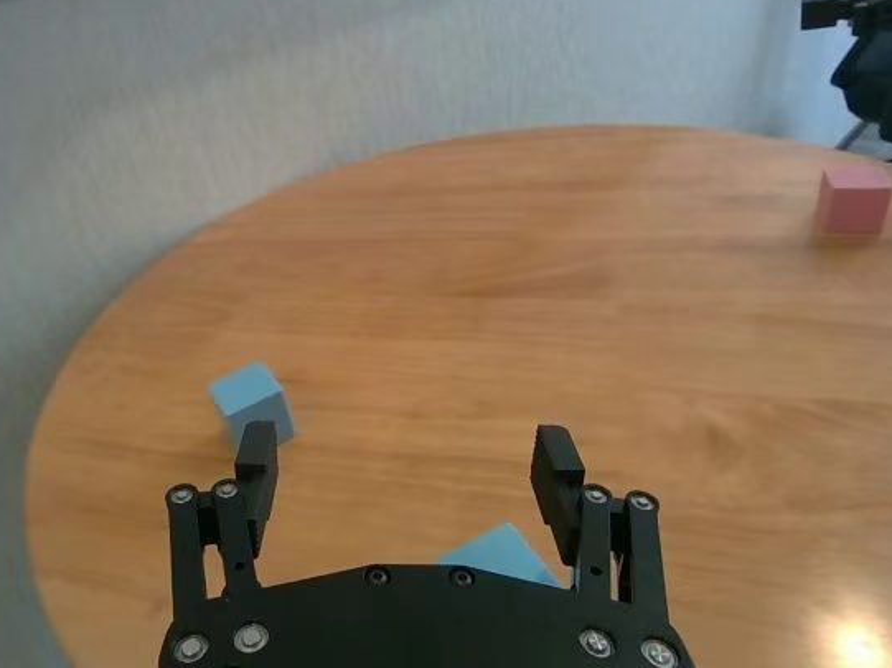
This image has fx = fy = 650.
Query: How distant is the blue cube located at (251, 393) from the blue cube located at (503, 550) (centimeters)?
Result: About 14.5cm.
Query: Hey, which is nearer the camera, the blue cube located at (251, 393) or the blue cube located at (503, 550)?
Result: The blue cube located at (503, 550).
